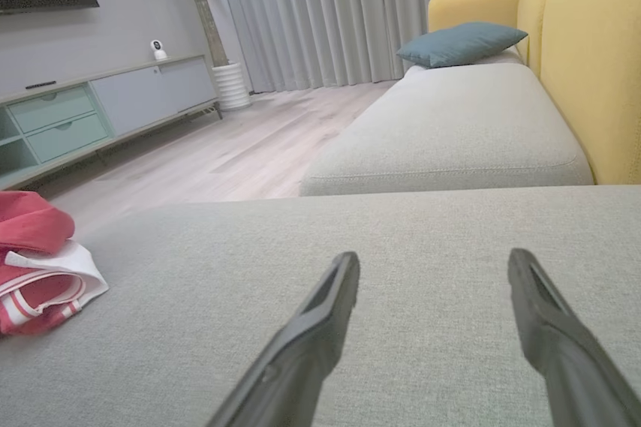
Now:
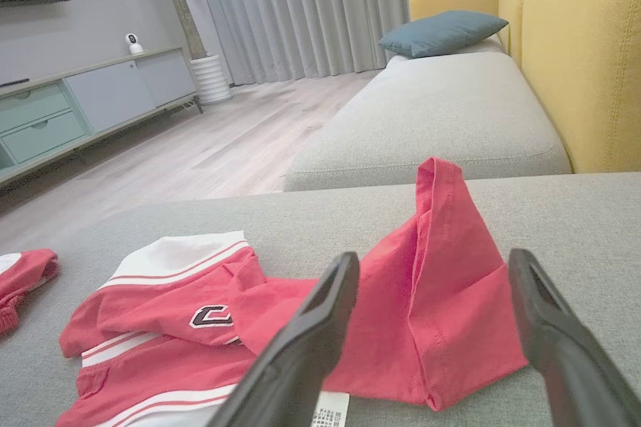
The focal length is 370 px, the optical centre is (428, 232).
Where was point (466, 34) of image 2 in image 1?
[485, 45]
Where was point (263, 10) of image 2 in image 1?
[284, 21]
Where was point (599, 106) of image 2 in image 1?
[625, 116]
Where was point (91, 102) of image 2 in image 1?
[114, 105]
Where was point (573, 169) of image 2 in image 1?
[596, 180]
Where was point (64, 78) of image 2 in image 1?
[89, 81]
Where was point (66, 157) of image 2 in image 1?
[88, 159]
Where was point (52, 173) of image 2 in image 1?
[74, 174]
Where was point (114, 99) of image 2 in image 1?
[137, 103]
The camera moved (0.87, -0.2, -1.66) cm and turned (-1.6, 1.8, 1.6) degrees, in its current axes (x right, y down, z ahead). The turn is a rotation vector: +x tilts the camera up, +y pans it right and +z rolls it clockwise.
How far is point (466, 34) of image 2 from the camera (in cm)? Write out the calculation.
In image 1: (485, 45)
Lens distortion: small
Without the rotation = (485, 45) rotated by (1.6, -1.8, -1.6) degrees = (468, 31)
Shift in y = 31 − 34 = -3 px, too small to triangulate
Estimated depth ≈ 161.6 cm
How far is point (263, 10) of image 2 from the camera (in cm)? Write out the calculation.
In image 1: (284, 21)
Lens distortion: small
Without the rotation = (284, 21) rotated by (1.6, -1.8, -1.6) degrees = (262, 9)
Shift in x = 262 − 263 = -1 px, too small to triangulate
Estimated depth ≈ 347.4 cm
